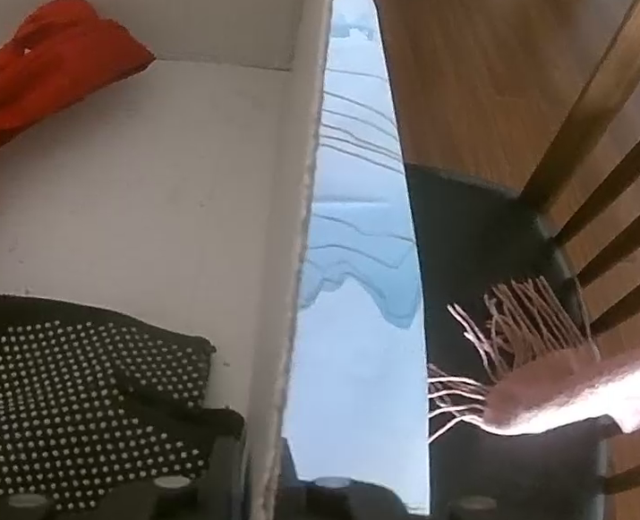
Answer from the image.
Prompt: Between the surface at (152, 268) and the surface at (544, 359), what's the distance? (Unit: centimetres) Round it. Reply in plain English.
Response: The vector from the surface at (152, 268) to the surface at (544, 359) has a length of 43 cm.

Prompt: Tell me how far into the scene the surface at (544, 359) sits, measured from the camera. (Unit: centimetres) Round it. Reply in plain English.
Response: The surface at (544, 359) lies at roughly 57 cm from the camera.

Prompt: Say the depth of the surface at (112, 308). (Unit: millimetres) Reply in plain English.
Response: From where the picture was taken, the surface at (112, 308) is about 228 mm away.

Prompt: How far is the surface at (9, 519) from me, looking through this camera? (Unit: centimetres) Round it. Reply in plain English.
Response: The surface at (9, 519) sits 7 cm from the camera.

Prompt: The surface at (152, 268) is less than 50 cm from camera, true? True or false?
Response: true

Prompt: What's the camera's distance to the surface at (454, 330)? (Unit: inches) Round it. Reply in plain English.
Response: From the viewpoint of this photo, the surface at (454, 330) is 23 in away.

